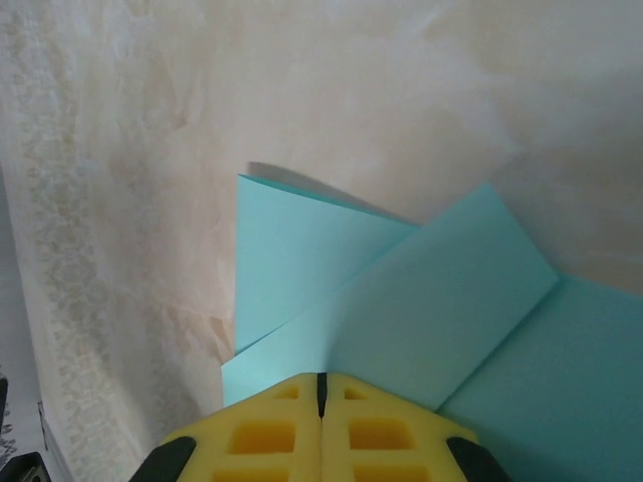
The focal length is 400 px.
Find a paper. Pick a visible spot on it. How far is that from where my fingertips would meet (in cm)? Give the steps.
Where the fingertips would meet: at (324, 394), depth ~ 9.3 cm
Paper: at (414, 323), depth ~ 7.5 cm
Ahead = object depth - fingertip depth = 7.5 - 9.3 = -1.8 cm
Right of the fingertips ~ 1.7 cm
Down from the fingertips ~ -2.0 cm
Straight-line distance = sqrt(ahead**2 + right**2 + down**2) = sqrt((-1.8)**2 + 1.7**2 + (-2.0)**2) = 3.2 cm
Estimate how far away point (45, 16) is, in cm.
22.8
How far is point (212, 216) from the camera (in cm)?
12.5
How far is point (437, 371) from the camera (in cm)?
7.3
